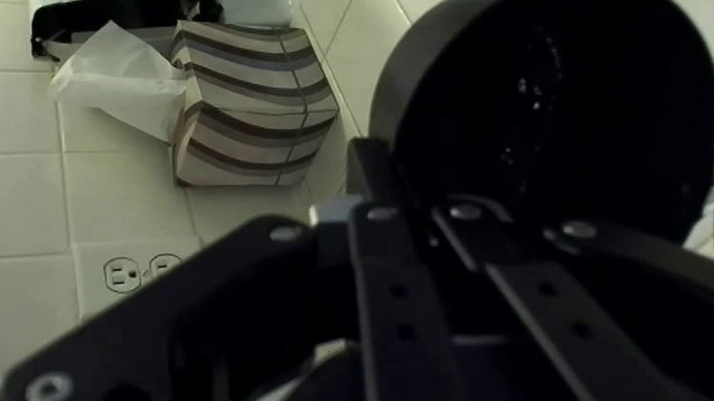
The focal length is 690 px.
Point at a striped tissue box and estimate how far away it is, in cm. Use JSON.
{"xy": [260, 107], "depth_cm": 59.3}
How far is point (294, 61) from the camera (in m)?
0.643
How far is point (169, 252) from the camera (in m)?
0.604
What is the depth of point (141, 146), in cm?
67.8
